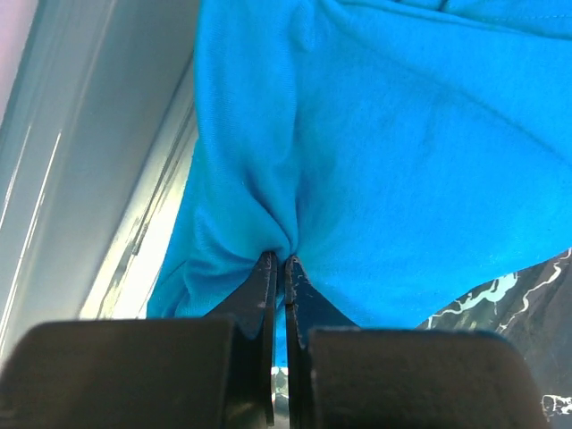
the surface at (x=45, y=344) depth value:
33 millimeters
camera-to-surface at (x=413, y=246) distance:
156 millimeters
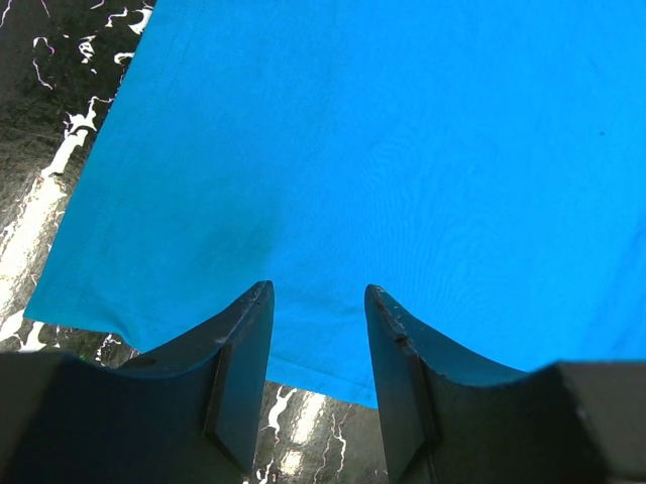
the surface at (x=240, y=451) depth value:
100 millimeters
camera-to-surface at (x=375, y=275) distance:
265 millimeters
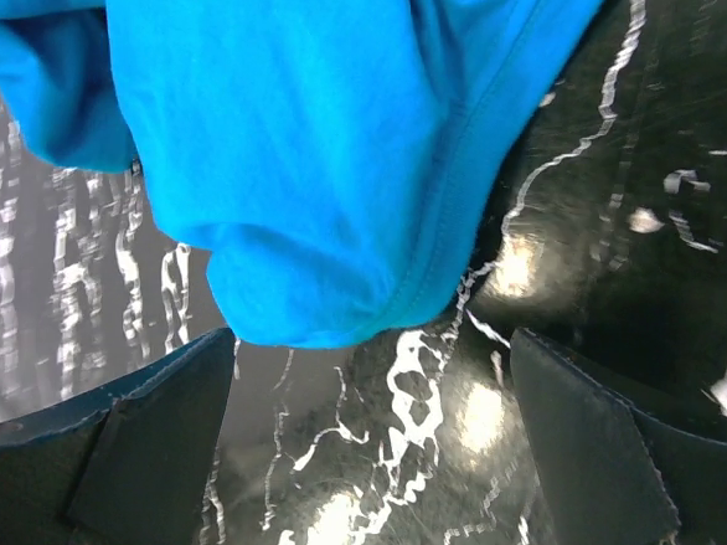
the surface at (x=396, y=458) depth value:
191 millimeters
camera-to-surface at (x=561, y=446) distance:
109 millimeters
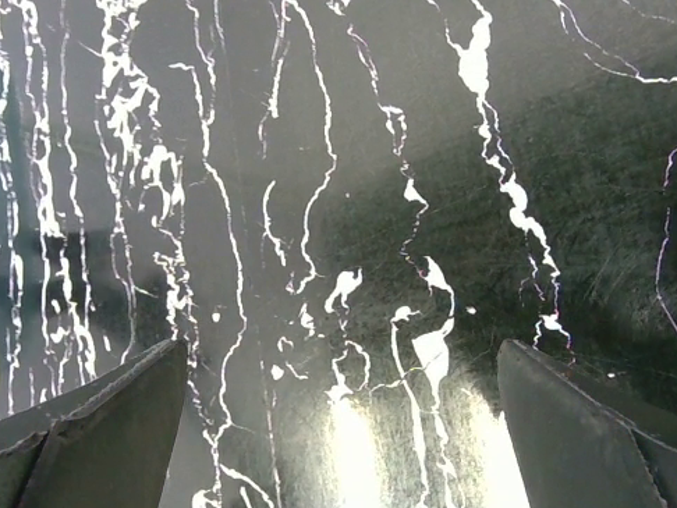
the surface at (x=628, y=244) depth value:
164 millimeters
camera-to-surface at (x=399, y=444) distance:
206 millimeters
